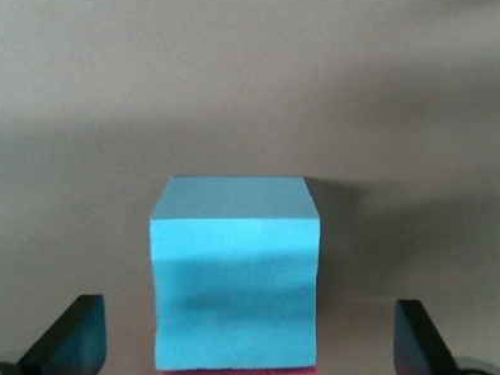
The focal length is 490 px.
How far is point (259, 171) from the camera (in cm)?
22.8
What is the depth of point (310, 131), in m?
0.23
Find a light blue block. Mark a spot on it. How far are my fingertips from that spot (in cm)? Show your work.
Where the fingertips would meet: pixel (250, 324), depth ≈ 16.4 cm
Light blue block: pixel (234, 240), depth ≈ 16.7 cm
Forward = object depth − fingertip depth = 16.7 − 16.4 = 0.3 cm
Right of the fingertips ≈ -0.6 cm
Down from the fingertips ≈ -2.8 cm
Total distance = √(forward² + right² + down²) = √(0.3² + (-0.6)² + (-2.8)²) = 2.9 cm
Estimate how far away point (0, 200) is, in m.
0.22
